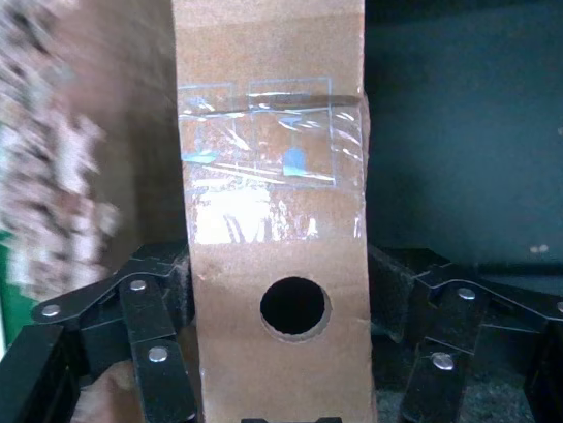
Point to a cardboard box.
(276, 222)

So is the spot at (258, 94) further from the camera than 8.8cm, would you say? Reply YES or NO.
YES.

